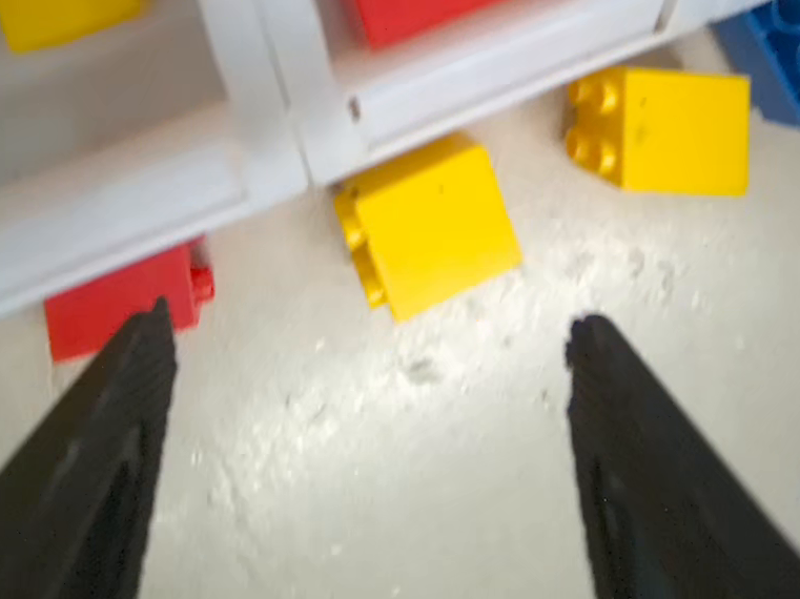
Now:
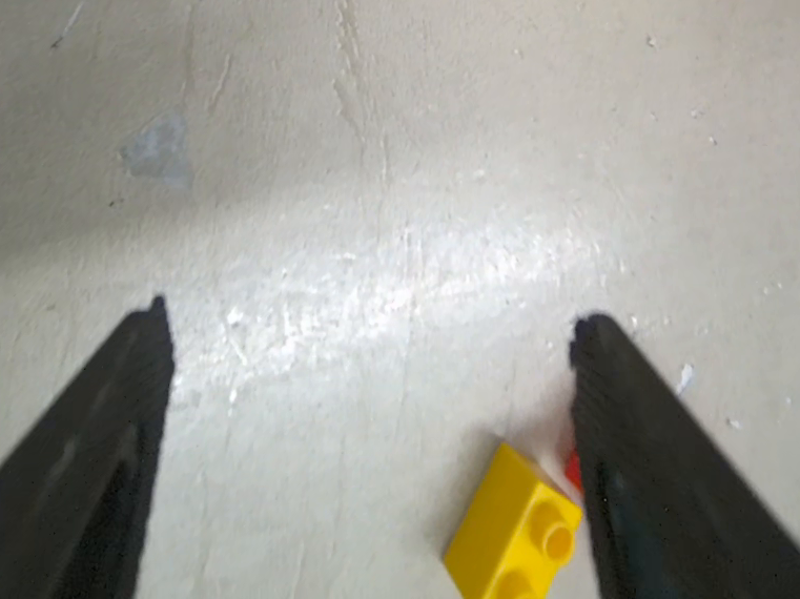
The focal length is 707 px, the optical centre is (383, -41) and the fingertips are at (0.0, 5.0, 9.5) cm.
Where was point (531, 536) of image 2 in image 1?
out of view
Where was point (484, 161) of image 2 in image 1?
[393, 571]
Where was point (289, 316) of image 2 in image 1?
out of view
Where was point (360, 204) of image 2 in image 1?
out of view
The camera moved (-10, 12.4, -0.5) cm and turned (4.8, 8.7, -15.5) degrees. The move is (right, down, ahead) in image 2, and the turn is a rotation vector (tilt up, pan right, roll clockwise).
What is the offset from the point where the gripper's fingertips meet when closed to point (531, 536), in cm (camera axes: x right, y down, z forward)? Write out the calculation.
In image 1: out of view, so can't triangulate
Depth ~ 17.1 cm
Right of the camera ~ 3.6 cm
Down from the camera ~ 13.1 cm
Offset = (right, down, depth) - fingertips = (3.6, 13.1, 17.1) - (0.0, 5.0, 9.5) = (3.6, 8.1, 7.6) cm
Between the fingers? no
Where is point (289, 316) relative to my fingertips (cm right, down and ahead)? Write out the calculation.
In image 1: out of view, so can't triangulate
Depth ~ 17.2 cm
Right of the camera ~ -2.3 cm
Down from the camera ~ 8.2 cm
Offset = (right, down, depth) - fingertips = (-2.3, 8.2, 17.2) - (0.0, 5.0, 9.5) = (-2.3, 3.2, 7.7) cm
Between the fingers? no
